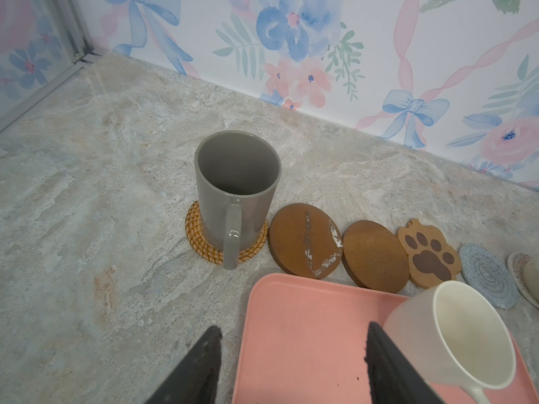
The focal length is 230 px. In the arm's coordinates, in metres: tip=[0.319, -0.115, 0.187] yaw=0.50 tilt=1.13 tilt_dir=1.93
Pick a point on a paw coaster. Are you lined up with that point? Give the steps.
Paw coaster: at (435, 263)
Going straight down, the gripper lands at: (241, 369)
Offset right in the image: about 0.294 m
Offset up in the image: about 0.134 m
Image right, in the arm's axes = (cos(yaw), sin(yaw)) = (cos(0.50), sin(0.50)) = (0.878, 0.479)
Image up, in the arm's axes = (-sin(yaw), cos(yaw)) = (-0.479, 0.878)
Move = offset right * image right + offset up * image up = 0.294 * (0.878, 0.479) + 0.134 * (-0.479, 0.878) = (0.194, 0.258) m
New position = tip + move = (0.319, -0.115) + (0.194, 0.258) = (0.513, 0.143) m
Length of the move = sqrt(0.194^2 + 0.258^2) = 0.323 m
Lined up (within 0.02 m)? 0.323 >= 0.02, so no
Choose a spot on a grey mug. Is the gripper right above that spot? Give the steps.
Grey mug: at (238, 164)
Going straight down, the gripper lands at: (241, 369)
Offset right in the image: about -0.034 m
Offset up in the image: about 0.176 m
Image right, in the arm's axes = (cos(yaw), sin(yaw)) = (cos(0.50), sin(0.50)) = (0.878, 0.479)
Image up, in the arm's axes = (-sin(yaw), cos(yaw)) = (-0.479, 0.878)
Move = offset right * image right + offset up * image up = -0.034 * (0.878, 0.479) + 0.176 * (-0.479, 0.878) = (-0.114, 0.138) m
New position = tip + move = (0.319, -0.115) + (-0.114, 0.138) = (0.205, 0.023) m
Length of the move = sqrt((-0.114)^2 + 0.138^2) = 0.179 m
Lined up (within 0.02 m)? 0.179 >= 0.02, so no
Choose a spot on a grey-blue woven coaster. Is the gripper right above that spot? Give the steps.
Grey-blue woven coaster: at (487, 275)
Going straight down, the gripper lands at: (241, 369)
Offset right in the image: about 0.398 m
Offset up in the image: about 0.124 m
Image right, in the arm's axes = (cos(yaw), sin(yaw)) = (cos(0.50), sin(0.50)) = (0.878, 0.479)
Image up, in the arm's axes = (-sin(yaw), cos(yaw)) = (-0.479, 0.878)
Move = offset right * image right + offset up * image up = 0.398 * (0.878, 0.479) + 0.124 * (-0.479, 0.878) = (0.290, 0.300) m
New position = tip + move = (0.319, -0.115) + (0.290, 0.300) = (0.609, 0.185) m
Length of the move = sqrt(0.290^2 + 0.300^2) = 0.417 m
Lined up (within 0.02 m)? 0.417 >= 0.02, so no
